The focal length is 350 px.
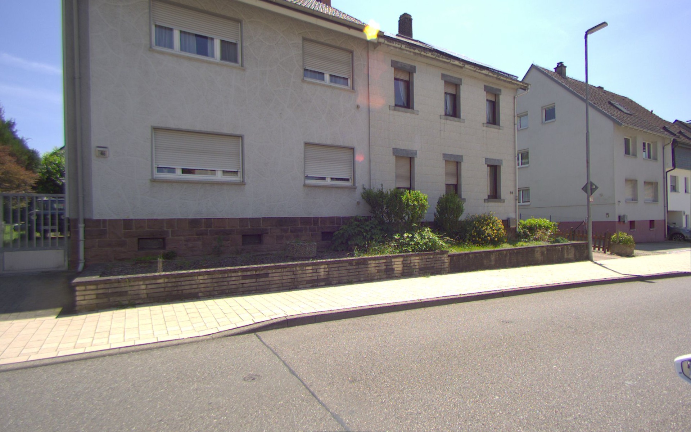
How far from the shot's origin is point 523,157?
26.5 metres

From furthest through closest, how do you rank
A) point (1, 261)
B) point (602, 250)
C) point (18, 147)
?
point (18, 147) > point (602, 250) > point (1, 261)

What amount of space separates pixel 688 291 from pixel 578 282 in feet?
6.18

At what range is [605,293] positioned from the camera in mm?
7090

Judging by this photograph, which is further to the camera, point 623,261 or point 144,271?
point 623,261

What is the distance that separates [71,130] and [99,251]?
103 inches

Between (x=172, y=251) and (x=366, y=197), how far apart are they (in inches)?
232

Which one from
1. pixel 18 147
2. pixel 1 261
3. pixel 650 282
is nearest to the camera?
pixel 1 261

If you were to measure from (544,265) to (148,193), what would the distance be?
10889 mm

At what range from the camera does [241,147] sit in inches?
387

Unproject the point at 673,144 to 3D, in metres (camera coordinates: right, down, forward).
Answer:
(23.24, -5.05, 25.30)

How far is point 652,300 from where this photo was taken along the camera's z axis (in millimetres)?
6481

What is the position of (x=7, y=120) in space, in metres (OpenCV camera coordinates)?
(-16.82, -4.64, 17.51)

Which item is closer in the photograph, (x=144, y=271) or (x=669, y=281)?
(x=144, y=271)

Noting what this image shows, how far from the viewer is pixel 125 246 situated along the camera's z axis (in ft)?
27.5

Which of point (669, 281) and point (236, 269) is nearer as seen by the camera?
point (236, 269)

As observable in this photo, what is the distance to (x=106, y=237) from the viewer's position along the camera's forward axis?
8.16 metres

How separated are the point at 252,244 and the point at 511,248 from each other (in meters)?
7.75

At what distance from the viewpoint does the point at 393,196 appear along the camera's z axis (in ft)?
34.5

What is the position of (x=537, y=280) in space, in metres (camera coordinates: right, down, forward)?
(4.19, 1.32, 7.85)

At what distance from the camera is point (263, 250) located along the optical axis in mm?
9899

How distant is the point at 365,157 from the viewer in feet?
39.3

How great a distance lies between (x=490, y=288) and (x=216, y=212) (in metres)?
6.96
